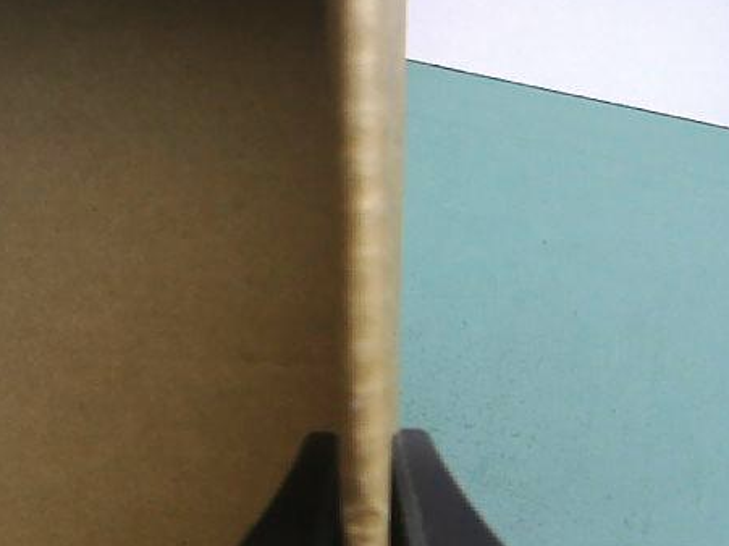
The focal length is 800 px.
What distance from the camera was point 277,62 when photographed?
168mm

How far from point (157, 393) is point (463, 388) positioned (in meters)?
0.349

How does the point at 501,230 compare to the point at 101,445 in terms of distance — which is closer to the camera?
the point at 101,445

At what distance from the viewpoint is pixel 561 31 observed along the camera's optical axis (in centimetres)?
61.6

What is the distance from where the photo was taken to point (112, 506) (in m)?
0.180

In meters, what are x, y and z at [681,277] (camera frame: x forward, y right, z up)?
(0.562, 0.221, -0.003)

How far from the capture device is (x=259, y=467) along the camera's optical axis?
179 millimetres

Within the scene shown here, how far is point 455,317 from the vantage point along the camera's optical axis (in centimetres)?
52.9

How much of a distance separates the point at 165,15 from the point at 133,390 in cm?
8.1

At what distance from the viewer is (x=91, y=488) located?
180 millimetres

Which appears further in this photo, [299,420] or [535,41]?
[535,41]

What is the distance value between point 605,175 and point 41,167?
495mm

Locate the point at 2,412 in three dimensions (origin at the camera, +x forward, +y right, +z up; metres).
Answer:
(0.178, -0.080, -0.031)

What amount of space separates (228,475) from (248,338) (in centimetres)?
3.2

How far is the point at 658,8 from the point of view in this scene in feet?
1.983

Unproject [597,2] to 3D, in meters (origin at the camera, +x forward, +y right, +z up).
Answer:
(0.605, 0.174, 0.203)

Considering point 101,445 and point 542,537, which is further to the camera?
point 542,537

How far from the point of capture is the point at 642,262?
0.565 m

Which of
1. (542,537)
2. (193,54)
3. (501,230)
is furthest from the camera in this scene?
(501,230)

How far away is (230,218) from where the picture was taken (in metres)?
0.172

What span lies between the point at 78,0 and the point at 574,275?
0.442 metres

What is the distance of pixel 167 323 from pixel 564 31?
20.52 inches

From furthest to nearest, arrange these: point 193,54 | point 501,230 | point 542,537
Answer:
point 501,230
point 542,537
point 193,54
